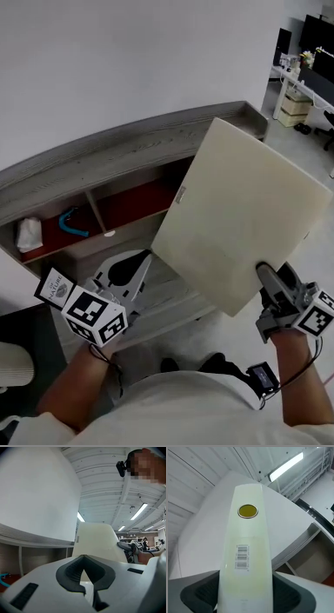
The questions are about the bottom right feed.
Operator: Could you estimate how far the barcode label at (x=242, y=556) is from the camera in mm? Roughly is fine. Don't use digits.
Robot: Eighty-nine millimetres
Operator: Width across the round yellow sticker at (x=248, y=510), please. [mm] Roughly is fine. Don't use digits.
Robot: Twenty-nine millimetres
Operator: So how far away from us is the round yellow sticker at (x=248, y=510) in this picture in mm? Roughly is fine. Don't use digits.
Robot: One hundred ten millimetres
